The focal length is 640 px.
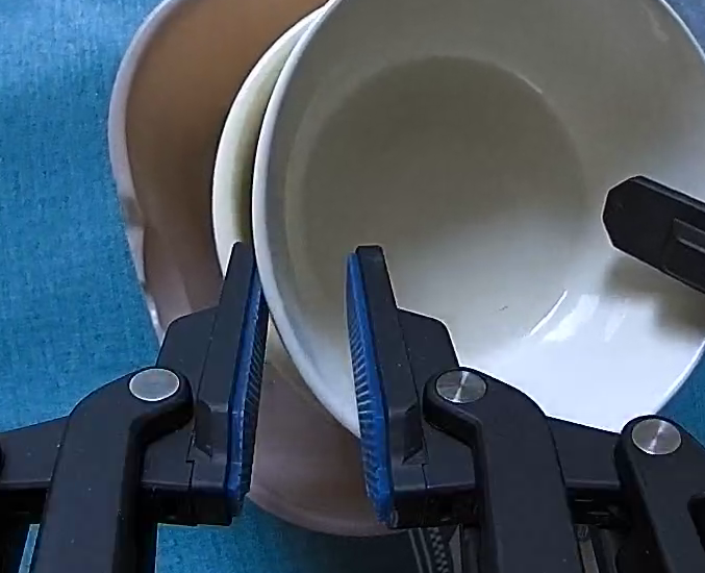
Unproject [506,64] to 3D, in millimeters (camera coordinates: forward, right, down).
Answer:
(161, 42, -58)

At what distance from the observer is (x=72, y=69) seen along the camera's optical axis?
0.644ft

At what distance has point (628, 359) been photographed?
6.11 inches

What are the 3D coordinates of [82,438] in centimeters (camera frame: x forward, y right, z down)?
(7.2, -3.1, 2.0)

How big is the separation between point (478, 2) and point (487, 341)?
0.09 metres

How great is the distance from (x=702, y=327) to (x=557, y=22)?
0.09 meters

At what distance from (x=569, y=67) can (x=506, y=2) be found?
0.03 meters

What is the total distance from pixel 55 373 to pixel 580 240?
0.17 m

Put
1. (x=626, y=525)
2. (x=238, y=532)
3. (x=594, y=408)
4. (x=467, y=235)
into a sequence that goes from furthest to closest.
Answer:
(x=238, y=532)
(x=467, y=235)
(x=594, y=408)
(x=626, y=525)

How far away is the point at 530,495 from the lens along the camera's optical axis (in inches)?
2.70

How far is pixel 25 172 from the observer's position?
19.3 centimetres

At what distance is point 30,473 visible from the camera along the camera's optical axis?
7.1 centimetres

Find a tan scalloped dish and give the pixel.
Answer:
(195,69)

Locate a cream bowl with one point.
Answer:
(476, 152)

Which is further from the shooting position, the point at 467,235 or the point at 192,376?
the point at 467,235

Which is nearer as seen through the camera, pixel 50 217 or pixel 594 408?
pixel 594 408

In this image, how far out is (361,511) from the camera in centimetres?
18.2

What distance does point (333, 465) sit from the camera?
18.1cm

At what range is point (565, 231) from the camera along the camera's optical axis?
17.3 cm
